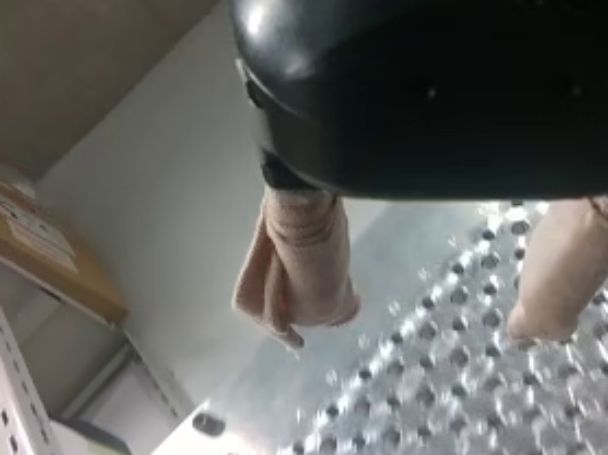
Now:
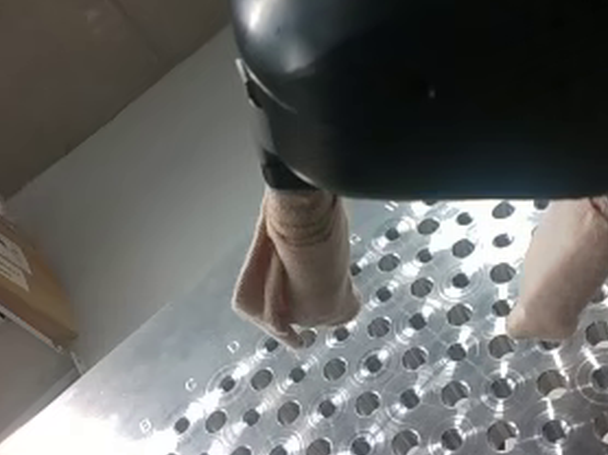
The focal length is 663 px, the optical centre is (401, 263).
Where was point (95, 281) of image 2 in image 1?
[136, 258]
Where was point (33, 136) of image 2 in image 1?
[54, 121]
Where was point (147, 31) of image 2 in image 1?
[154, 6]
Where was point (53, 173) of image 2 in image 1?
[77, 156]
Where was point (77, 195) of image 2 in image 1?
[105, 176]
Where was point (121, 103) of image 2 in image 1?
[135, 81]
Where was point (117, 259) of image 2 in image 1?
[154, 235]
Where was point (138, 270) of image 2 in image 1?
[177, 244]
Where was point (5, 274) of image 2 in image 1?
[54, 258]
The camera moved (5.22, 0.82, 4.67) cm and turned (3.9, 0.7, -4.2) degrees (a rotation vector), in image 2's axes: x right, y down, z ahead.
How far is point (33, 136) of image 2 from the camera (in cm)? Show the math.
In image 1: (54, 121)
Lens distortion: small
With the camera's turn undone = (54, 121) rotated by (-3.9, -0.7, 4.2) degrees = (58, 142)
Parallax in x = 58 - 33 = 25 px
Pixels from centre = 58 - 401 = -343 px
Depth = (focal length × move right - pixels from centre × move ahead) / parallax = (663 × 5.22 - (-343) × 4.67) / 25 = (3460.86 - (-1601.81)) / 25 = 5062.67 / 25 = 202.5 cm
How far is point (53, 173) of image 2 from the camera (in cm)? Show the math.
In image 1: (77, 156)
Lens distortion: small
With the camera's turn undone = (77, 156) rotated by (-3.9, -0.7, 4.2) degrees = (77, 178)
Parallax in x = 77 - 53 = 24 px
Pixels from centre = 77 - 401 = -324 px
Depth = (focal length × move right - pixels from centre × move ahead) / parallax = (663 × 5.22 - (-324) × 4.67) / 24 = (3460.86 - (-1513.08)) / 24 = 4973.94 / 24 = 207.2 cm
